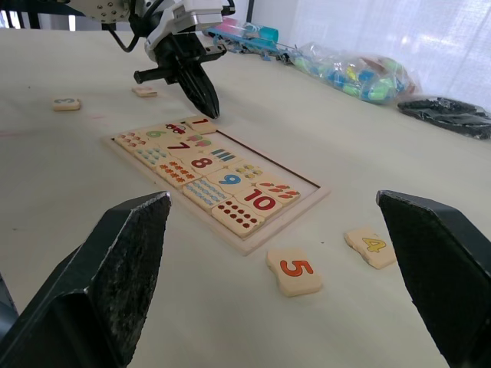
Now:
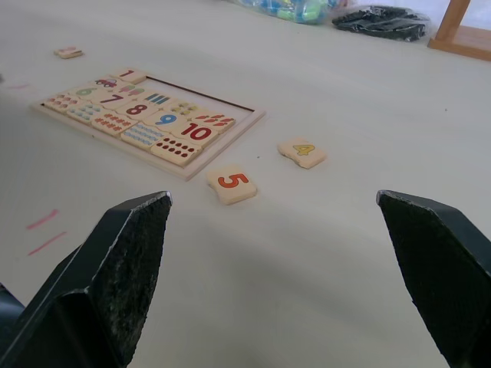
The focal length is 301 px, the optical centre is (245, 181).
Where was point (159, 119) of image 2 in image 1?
[223, 178]
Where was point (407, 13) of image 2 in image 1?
[477, 110]
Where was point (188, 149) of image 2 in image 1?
[250, 218]
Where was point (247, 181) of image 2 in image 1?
[312, 271]
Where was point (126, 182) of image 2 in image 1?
[182, 243]
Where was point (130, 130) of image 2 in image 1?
[192, 184]
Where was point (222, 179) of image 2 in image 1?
[284, 263]
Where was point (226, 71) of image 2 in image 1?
[292, 138]
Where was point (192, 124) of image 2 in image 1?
[256, 190]
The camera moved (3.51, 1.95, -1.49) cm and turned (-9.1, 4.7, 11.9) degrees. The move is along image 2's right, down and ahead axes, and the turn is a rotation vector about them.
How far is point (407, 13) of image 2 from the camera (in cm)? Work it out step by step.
Match in image 1: (477, 110)
Lens distortion: too large to triangulate
Depth by eye ≈ 55.2 cm
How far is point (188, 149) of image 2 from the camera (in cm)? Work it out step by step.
Match in image 1: (250, 218)
Lens distortion: small
Corrected for the turn = (250, 218) rotated by (9.1, -4.7, -11.9) degrees = (228, 171)
Disparity in x = 228 − 188 = 40 px
Pixels from centre = 228 − 245 = -17 px
Depth = (focal length × move right − pixels from centre × move ahead) ÷ disparity = (301 × 3.51 − (-17) × (-1.49)) ÷ 40 = (1056.51 − 25.33) ÷ 40 = 1031.18 ÷ 40 = 25.8 cm
